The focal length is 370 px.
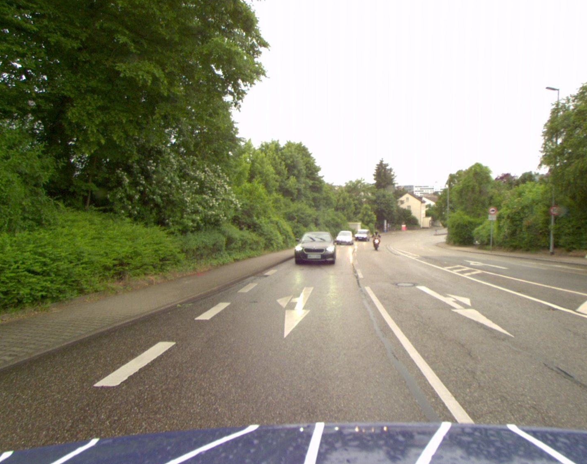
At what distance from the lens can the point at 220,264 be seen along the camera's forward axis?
1502 cm

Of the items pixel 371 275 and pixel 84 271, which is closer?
pixel 84 271

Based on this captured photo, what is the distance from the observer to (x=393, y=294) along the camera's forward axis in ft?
33.1

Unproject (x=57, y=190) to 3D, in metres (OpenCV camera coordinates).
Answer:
(-6.75, -1.18, 11.38)

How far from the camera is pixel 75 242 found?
315 inches

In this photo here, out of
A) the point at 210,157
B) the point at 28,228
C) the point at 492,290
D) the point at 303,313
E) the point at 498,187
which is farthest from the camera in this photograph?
the point at 498,187

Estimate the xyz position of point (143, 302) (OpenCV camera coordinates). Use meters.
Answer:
(-3.34, 1.60, 8.70)

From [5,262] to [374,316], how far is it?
642 centimetres

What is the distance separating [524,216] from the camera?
2706 centimetres

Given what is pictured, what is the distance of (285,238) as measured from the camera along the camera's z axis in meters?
27.3

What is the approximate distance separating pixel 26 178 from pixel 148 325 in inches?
150

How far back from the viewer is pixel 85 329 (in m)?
6.57

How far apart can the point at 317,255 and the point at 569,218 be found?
16614 millimetres

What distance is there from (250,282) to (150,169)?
491cm

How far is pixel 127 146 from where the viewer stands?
12.1 metres

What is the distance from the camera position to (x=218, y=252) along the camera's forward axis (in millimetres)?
15514

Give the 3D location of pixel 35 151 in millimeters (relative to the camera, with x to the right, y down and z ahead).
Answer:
(-6094, -1910, 9427)

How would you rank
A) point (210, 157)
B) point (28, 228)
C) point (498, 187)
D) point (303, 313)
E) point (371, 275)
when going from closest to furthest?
point (303, 313) < point (28, 228) < point (371, 275) < point (210, 157) < point (498, 187)

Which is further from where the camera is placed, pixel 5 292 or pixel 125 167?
pixel 125 167

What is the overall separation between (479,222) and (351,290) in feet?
126

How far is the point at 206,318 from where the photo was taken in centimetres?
751

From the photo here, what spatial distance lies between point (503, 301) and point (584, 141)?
48.1 ft

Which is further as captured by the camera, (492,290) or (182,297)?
(492,290)
